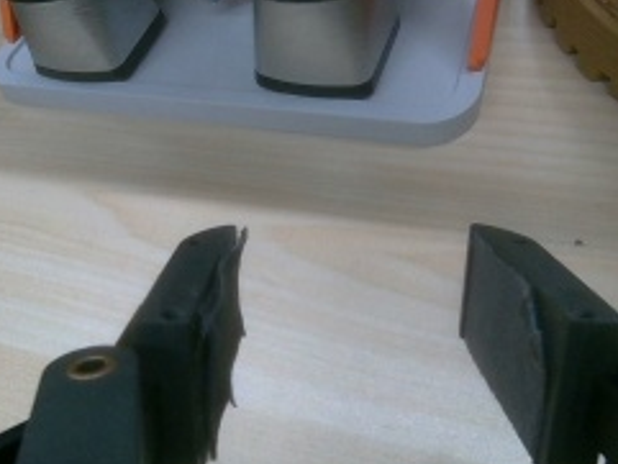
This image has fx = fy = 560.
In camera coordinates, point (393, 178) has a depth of 20.4 centimetres.
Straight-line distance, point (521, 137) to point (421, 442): 11.6 centimetres.
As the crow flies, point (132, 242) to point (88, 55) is 9.1 centimetres.
